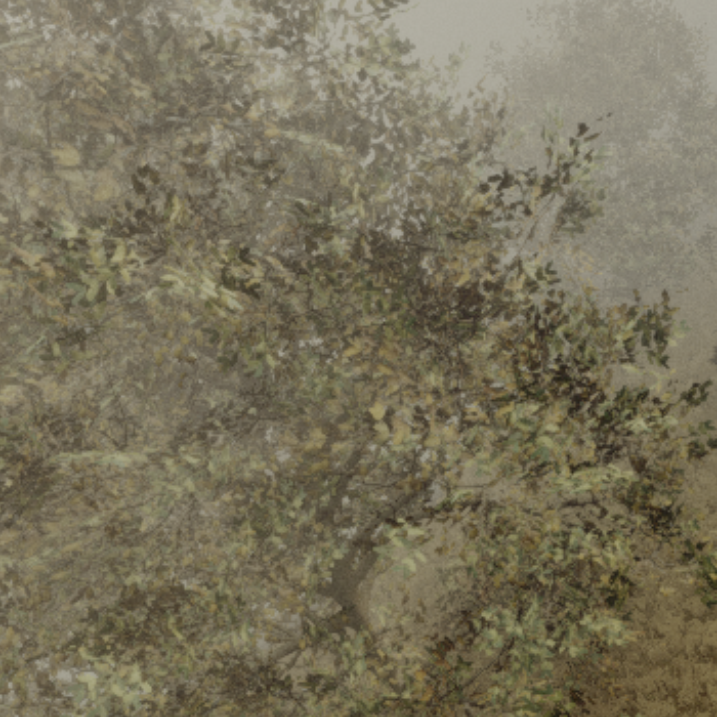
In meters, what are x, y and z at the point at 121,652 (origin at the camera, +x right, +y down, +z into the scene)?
(-2.47, 3.17, 7.64)

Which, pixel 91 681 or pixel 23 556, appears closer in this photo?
pixel 91 681

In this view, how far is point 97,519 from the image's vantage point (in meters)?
7.65

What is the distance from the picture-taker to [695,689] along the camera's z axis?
11.7 m

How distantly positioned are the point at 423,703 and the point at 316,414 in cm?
464

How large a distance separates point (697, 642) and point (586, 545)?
561 centimetres

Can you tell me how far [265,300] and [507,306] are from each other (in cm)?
314

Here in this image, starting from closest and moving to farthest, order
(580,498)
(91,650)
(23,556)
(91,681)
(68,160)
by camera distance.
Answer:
(68,160), (91,681), (91,650), (23,556), (580,498)

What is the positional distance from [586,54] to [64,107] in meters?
19.2

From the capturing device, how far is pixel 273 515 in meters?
9.06

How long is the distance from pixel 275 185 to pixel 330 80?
7.30ft

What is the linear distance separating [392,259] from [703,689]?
10.7 metres

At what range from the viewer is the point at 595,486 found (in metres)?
7.69

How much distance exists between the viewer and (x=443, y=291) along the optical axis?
297 inches

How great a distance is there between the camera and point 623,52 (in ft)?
67.5

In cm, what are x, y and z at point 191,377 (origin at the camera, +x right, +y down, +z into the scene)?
(-238, 27, 1023)

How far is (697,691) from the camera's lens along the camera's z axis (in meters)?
11.7

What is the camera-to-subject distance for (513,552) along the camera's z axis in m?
7.61

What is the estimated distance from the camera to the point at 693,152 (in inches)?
859

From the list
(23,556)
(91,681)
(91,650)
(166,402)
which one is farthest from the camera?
(166,402)

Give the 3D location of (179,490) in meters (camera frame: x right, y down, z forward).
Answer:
(-2.10, 1.60, 8.45)

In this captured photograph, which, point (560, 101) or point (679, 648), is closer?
point (679, 648)

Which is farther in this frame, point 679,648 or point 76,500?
point 679,648
